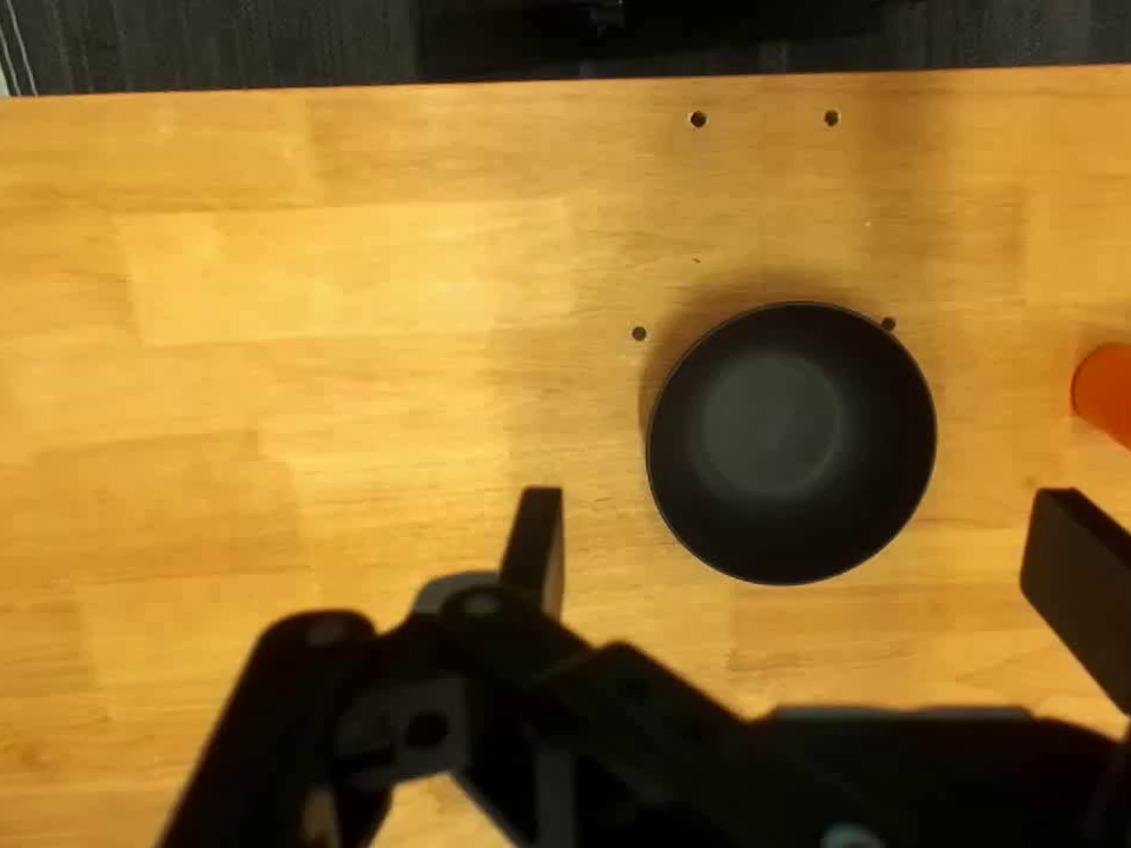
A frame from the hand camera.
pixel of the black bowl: <782, 443>
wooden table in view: Yes.
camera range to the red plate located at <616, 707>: Not in frame.
